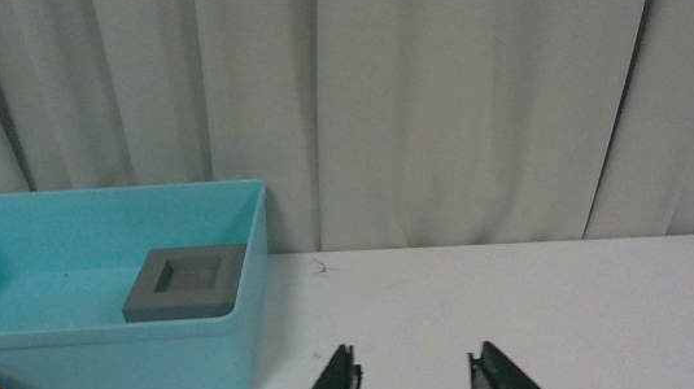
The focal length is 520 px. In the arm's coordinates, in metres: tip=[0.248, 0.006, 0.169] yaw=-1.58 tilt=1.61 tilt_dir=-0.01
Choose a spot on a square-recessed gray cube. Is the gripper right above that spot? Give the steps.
Square-recessed gray cube: at (184, 283)
Going straight down, the gripper lands: below the image
Error right in the image ~ -0.159 m
Error up in the image ~ 0.297 m
Image right, in the arm's axes = (cos(yaw), sin(yaw)) = (cos(-1.58), sin(-1.58)) = (-0.009, -1.000)
Image up, in the arm's axes = (-sin(yaw), cos(yaw)) = (1.000, -0.009)
Move = error right * image right + error up * image up = -0.159 * (-0.009, -1.000) + 0.297 * (1.000, -0.009) = (0.298, 0.156) m
Target = tip + move = (0.248, 0.006) + (0.298, 0.156) = (0.546, 0.162) m
Distance to move = sqrt(0.298**2 + 0.156**2) = 0.336 m
Lined up (within 0.02 m)? 0.336 >= 0.02, so no
